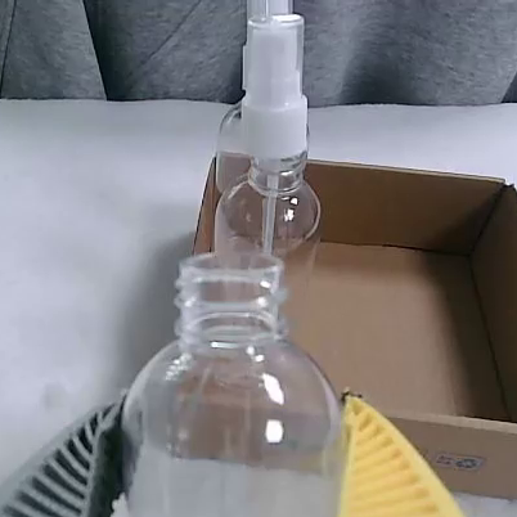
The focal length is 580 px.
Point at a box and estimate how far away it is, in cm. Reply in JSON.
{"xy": [428, 277], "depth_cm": 34.5}
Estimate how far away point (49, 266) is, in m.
0.34
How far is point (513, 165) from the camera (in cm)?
42.6
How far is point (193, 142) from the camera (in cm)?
44.1
